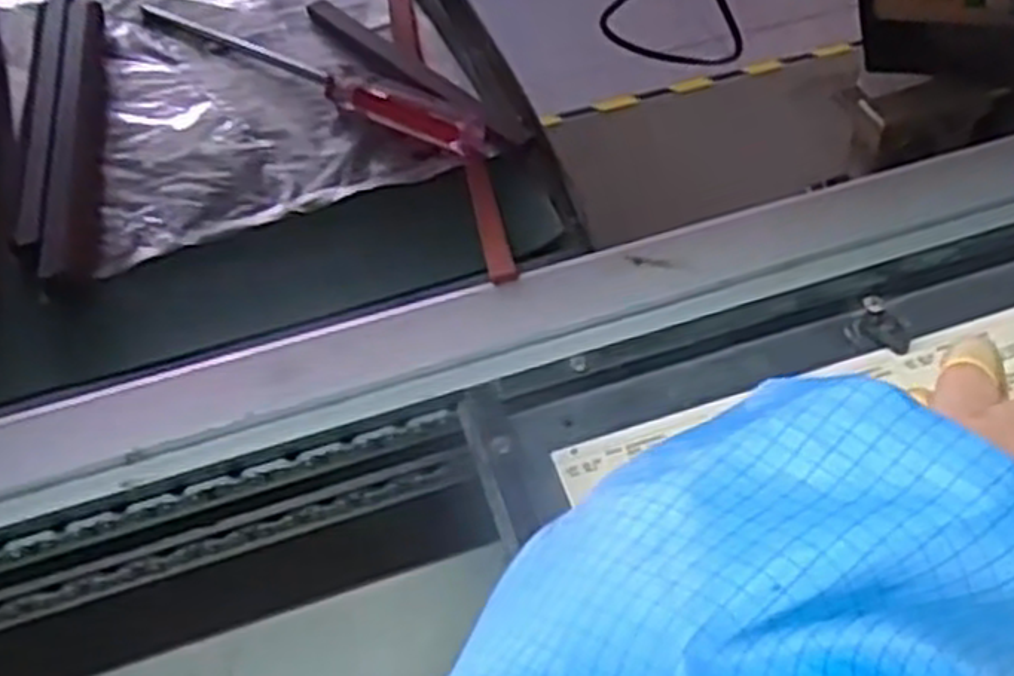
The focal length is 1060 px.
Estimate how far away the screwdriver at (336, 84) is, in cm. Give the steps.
Edge pixels: (141, 4), (487, 143)
Real span across the line of sight: about 17.9 cm
Apparent span = sqrt((487 - 141)^2 + (143 - 4)^2) = 373 px
Distance from the camera = focal length * real span / apparent span = 1060 * 17.9 / 373 = 50.9 cm
